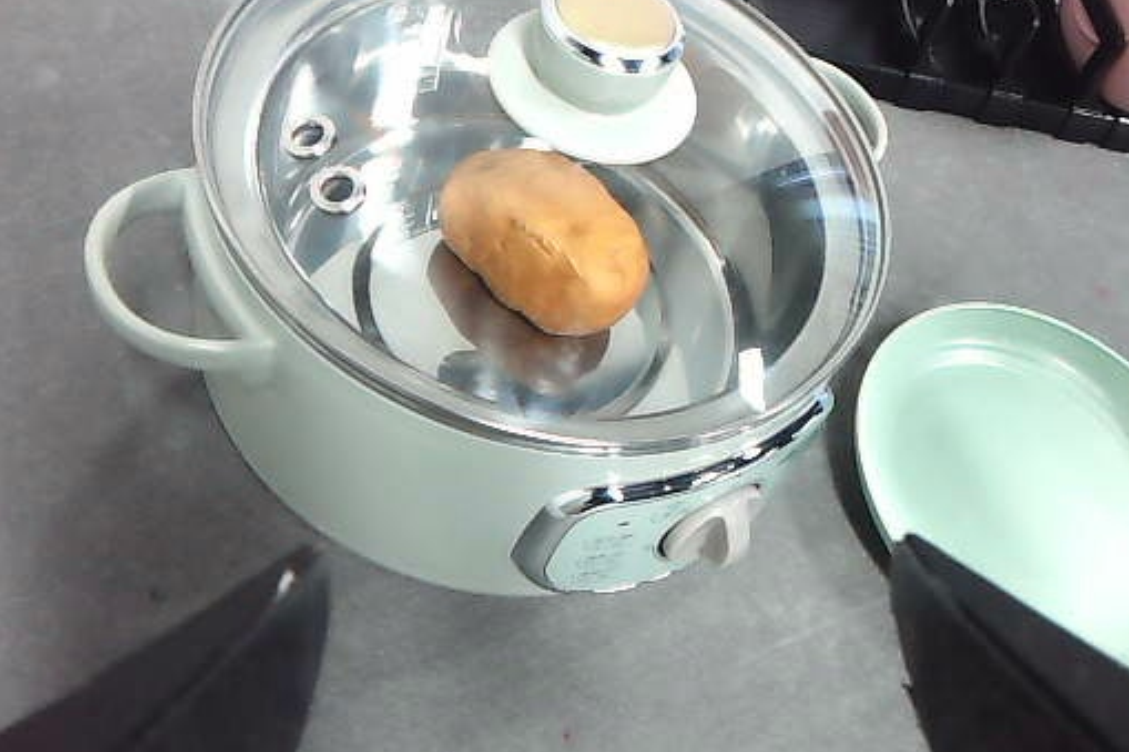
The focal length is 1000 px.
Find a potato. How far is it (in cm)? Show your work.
Pixel: (531, 220)
Opposite edges: (466, 158), (622, 313)
Size in pixels = sqrt((622 - 466)^2 + (313 - 158)^2) = 220 px
True size ≈ 9.0 cm
Depth = focal length * true size / size in pixels = 1000 * 9.0 / 220 = 40.9 cm
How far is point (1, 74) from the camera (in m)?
0.480
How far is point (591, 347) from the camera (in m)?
0.434
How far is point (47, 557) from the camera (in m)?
0.364
